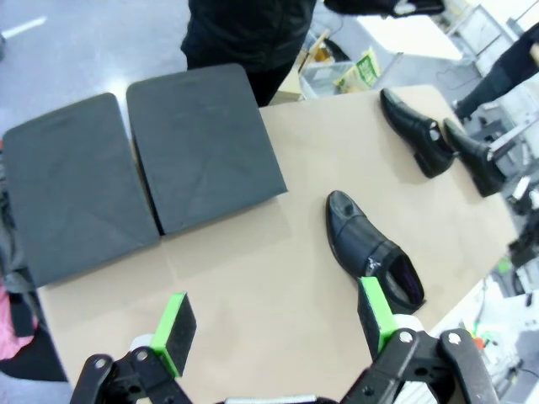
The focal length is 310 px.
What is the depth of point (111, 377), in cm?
8.3
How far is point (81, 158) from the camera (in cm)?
38.9
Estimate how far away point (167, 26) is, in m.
1.851
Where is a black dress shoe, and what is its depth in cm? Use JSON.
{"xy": [362, 250], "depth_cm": 51.3}
